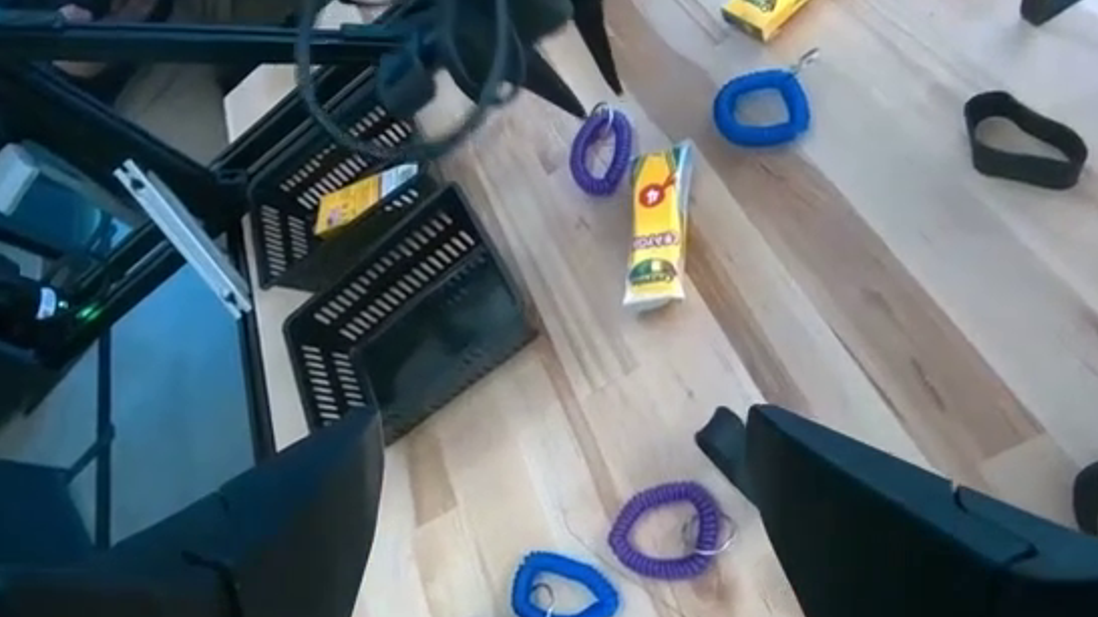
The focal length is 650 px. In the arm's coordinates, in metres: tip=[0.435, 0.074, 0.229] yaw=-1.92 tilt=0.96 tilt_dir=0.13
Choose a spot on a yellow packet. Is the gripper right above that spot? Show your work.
Yellow packet: pixel (660, 169)
Going straight down, the gripper lands at: (833, 555)
Gap right in the image ~ -0.045 m
Gap up in the image ~ 0.207 m
Image right, in the arm's axes = (cos(yaw), sin(yaw)) = (cos(-1.92), sin(-1.92)) = (-0.342, -0.940)
Image up, in the arm's axes = (-sin(yaw), cos(yaw)) = (0.940, -0.342)
Move = gap right * image right + gap up * image up = -0.045 * (-0.342, -0.940) + 0.207 * (0.940, -0.342) = (0.210, -0.028) m
New position = tip + move = (0.435, 0.074) + (0.210, -0.028) = (0.645, 0.046) m
Distance to move = sqrt(0.210**2 + (-0.028)**2) = 0.212 m
Lined up (within 0.02 m)? 0.212 >= 0.02, so no
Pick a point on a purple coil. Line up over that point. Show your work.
Purple coil: pixel (670, 569)
Going straight down, the gripper lands at: (833, 555)
Gap right in the image ~ -0.070 m
Gap up in the image ~ -0.003 m
Image right, in the arm's axes = (cos(yaw), sin(yaw)) = (cos(-1.92), sin(-1.92)) = (-0.342, -0.940)
Image up, in the arm's axes = (-sin(yaw), cos(yaw)) = (0.940, -0.342)
Move = gap right * image right + gap up * image up = -0.070 * (-0.342, -0.940) + (-0.003) * (0.940, -0.342) = (0.021, 0.067) m
New position = tip + move = (0.435, 0.074) + (0.021, 0.067) = (0.456, 0.141) m
Distance to move = sqrt(0.021**2 + 0.067**2) = 0.070 m
Lined up before moving (within 0.02 m)? 0.070 >= 0.02, so no
